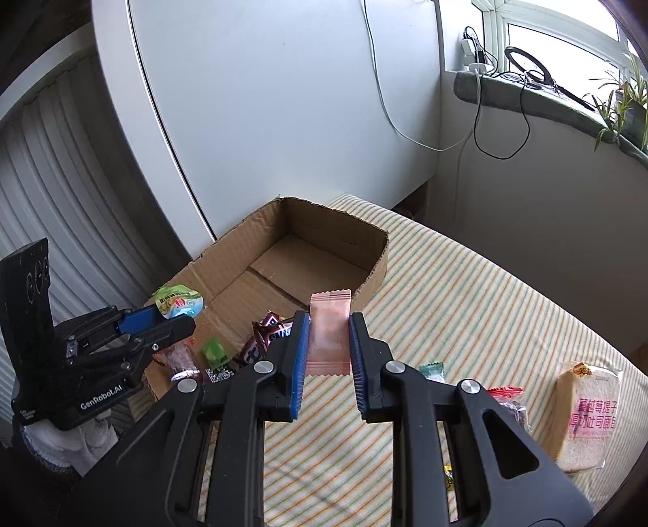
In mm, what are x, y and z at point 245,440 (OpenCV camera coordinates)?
(-19, 43, 45)

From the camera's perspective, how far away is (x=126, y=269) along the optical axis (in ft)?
1.073

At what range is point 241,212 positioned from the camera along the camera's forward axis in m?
0.307

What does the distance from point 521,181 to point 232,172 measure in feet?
1.981

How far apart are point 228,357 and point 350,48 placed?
0.434 m

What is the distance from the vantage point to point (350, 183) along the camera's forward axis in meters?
0.428

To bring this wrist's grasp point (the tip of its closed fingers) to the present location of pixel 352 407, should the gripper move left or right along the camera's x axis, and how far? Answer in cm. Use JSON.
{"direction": "right", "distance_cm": 2.2}

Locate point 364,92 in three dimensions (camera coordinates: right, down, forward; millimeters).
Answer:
(63, -266, 340)

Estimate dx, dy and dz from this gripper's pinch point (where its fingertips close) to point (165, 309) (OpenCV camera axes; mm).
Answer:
(-125, 4, 32)

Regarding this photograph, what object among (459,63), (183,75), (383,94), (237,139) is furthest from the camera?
(459,63)

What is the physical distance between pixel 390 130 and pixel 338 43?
20.9 cm

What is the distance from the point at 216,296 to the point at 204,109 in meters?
0.218

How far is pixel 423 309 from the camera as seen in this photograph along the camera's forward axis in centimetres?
23.9

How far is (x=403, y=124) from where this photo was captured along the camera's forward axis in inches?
17.46

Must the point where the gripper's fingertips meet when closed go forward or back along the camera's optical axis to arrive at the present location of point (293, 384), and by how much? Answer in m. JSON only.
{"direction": "back", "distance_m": 0.059}

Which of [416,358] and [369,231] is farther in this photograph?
[369,231]

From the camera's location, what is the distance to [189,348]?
209mm

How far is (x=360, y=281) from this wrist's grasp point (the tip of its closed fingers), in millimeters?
148

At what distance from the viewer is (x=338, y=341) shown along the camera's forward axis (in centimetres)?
11.2

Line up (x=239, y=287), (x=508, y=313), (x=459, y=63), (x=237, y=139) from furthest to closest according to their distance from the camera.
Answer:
(x=459, y=63), (x=239, y=287), (x=237, y=139), (x=508, y=313)

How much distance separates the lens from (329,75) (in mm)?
284

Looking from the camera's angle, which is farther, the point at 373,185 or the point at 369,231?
the point at 373,185

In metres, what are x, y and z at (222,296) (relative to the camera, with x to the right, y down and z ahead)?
(-0.125, 0.048, 0.283)

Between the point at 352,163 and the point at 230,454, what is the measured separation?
16.71 inches

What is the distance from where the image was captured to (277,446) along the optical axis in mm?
162

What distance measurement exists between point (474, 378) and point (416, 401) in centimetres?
17.7
